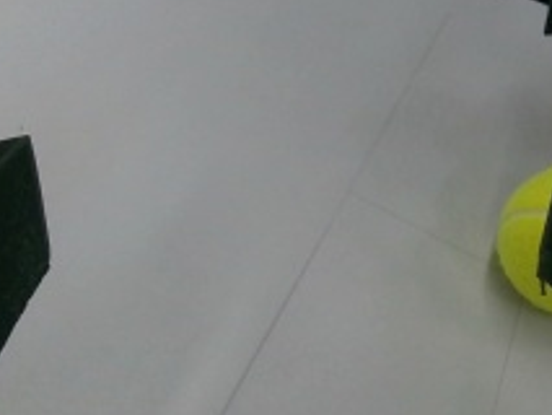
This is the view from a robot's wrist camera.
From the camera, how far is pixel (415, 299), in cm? 24.8 centimeters
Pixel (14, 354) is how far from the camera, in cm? 20.2 centimeters
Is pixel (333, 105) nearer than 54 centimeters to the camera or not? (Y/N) Y
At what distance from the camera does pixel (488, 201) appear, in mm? 293 millimeters
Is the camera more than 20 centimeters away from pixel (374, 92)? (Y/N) Y
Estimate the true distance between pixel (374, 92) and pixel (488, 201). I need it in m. 0.090 meters
